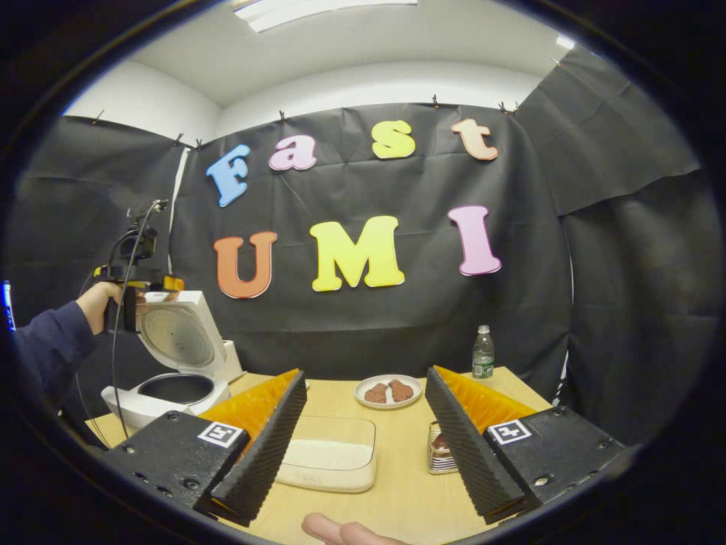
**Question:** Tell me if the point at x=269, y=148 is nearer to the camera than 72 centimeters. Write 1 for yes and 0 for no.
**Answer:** 0

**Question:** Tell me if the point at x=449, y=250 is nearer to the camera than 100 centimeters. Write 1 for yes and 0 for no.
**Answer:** 1

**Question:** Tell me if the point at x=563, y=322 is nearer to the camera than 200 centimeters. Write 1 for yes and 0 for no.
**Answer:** 1

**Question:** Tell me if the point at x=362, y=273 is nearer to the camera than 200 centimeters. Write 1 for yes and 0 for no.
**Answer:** 1

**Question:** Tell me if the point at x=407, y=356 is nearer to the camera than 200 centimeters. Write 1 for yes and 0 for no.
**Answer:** 1

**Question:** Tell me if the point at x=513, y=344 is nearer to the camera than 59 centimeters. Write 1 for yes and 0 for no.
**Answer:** 0

